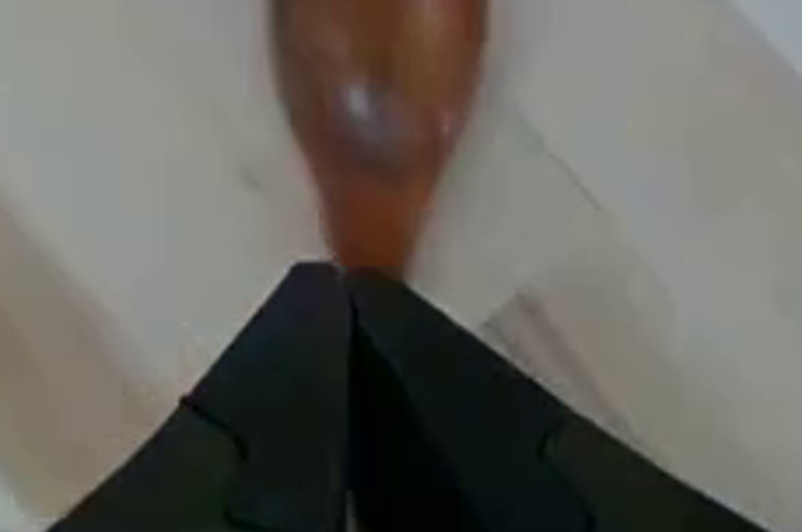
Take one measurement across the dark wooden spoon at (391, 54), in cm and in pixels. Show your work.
Real size ≈ 3.9 cm
Opposite edges: (271, 54), (485, 54)
Size in the image = 485 − 271 = 214 px
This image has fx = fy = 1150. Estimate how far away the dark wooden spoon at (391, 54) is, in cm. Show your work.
Distance = focal length × real size ÷ size in the image = 1150 × 3.9 ÷ 214 = 21.0 cm
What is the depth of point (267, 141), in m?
0.23
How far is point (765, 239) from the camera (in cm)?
21.5
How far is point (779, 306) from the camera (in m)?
0.21
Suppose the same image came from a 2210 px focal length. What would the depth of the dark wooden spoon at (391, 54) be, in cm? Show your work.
Distance = focal length × real size ÷ size in the image = 2210 × 3.9 ÷ 214 = 40.3 cm
